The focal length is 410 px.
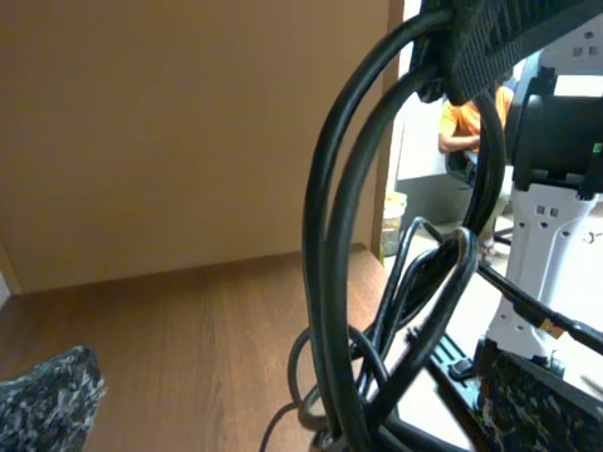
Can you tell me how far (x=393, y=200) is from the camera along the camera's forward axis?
8.691 ft

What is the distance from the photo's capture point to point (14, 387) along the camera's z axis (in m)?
0.07

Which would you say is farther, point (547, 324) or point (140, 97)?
point (140, 97)

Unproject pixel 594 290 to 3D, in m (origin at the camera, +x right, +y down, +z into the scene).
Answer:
(1.534, 0.338, 2.104)

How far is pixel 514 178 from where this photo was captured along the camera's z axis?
0.35 metres

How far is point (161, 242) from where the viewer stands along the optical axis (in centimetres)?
90.8

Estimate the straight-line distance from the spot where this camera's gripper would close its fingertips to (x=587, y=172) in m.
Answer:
0.33

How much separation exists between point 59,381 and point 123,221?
0.86 m

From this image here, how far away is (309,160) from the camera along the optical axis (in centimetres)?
90.0

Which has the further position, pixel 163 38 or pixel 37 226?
pixel 37 226

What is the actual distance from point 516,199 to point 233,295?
0.60 metres

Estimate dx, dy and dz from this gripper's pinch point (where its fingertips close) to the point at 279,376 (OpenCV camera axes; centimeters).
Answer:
(-3.3, 20.0, 53.9)

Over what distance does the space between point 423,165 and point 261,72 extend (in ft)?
6.74

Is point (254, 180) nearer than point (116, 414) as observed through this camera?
No

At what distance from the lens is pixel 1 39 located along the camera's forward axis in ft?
2.23

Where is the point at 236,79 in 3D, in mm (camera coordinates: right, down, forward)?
(-126, -285, 793)

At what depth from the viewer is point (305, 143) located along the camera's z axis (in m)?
0.88

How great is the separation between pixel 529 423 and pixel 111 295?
2.961 ft

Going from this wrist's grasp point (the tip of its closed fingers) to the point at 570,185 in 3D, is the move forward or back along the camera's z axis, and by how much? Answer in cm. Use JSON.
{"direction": "forward", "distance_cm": 23.9}

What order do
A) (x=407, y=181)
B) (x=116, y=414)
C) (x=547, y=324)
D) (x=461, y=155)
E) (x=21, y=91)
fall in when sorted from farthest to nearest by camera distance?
(x=407, y=181)
(x=461, y=155)
(x=21, y=91)
(x=116, y=414)
(x=547, y=324)

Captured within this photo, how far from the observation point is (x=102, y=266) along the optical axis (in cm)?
90.0

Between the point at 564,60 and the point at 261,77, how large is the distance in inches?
22.82

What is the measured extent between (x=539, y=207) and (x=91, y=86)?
0.75 m

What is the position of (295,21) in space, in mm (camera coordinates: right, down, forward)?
(-11, -389, 774)

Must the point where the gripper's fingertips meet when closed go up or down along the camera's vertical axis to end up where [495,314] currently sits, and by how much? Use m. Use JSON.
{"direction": "down", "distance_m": 0.062}

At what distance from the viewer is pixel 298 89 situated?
828 millimetres

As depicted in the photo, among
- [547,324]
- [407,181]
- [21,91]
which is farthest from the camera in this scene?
[407,181]
